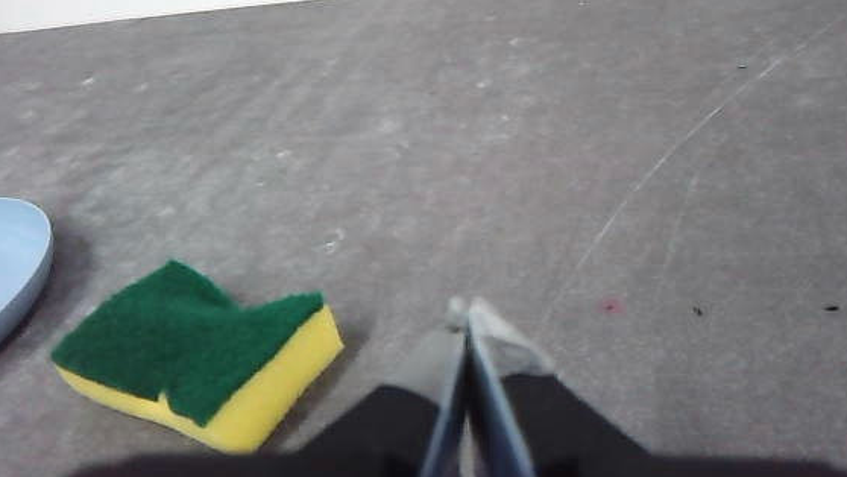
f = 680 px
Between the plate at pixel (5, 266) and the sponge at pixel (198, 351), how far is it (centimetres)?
20.9cm
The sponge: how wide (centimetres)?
6.1cm
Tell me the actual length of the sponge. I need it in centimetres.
10.0cm
